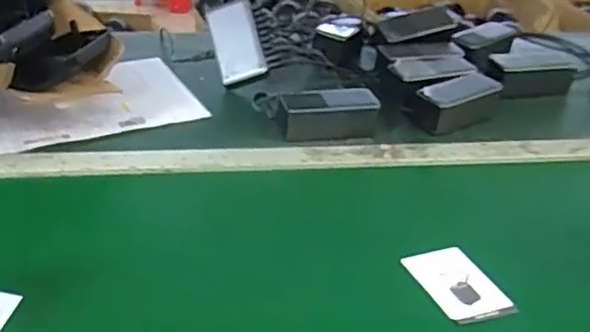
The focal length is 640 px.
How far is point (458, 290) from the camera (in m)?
0.643
